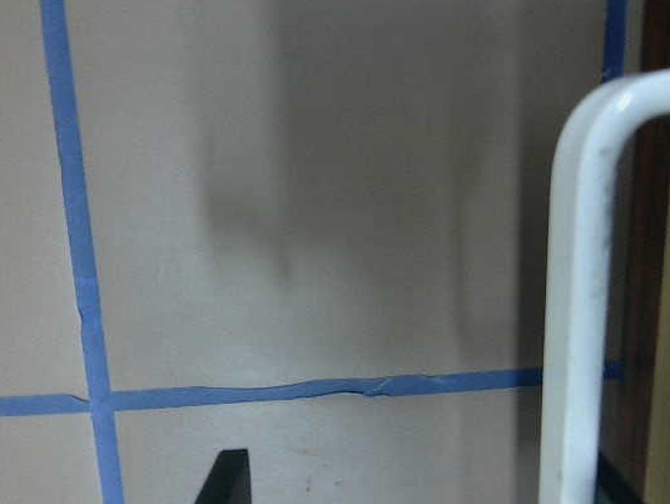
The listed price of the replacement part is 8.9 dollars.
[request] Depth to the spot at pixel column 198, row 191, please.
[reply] 10.3 inches.
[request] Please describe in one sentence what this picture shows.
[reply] The picture shows a pale surface marked with lines of blue tape, with a curved white bar at the right and dark gripper tips at the bottom edge.
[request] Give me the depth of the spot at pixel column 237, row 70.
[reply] 9.9 inches.
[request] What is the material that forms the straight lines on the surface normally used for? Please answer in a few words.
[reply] Marking or masking surfaces
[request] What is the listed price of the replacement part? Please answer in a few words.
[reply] 8.9 dollars
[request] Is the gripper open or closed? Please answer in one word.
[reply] Open
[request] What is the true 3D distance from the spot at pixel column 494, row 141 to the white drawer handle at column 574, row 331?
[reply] 5.8 inches.
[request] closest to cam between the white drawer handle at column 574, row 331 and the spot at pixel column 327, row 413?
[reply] The white drawer handle at column 574, row 331.
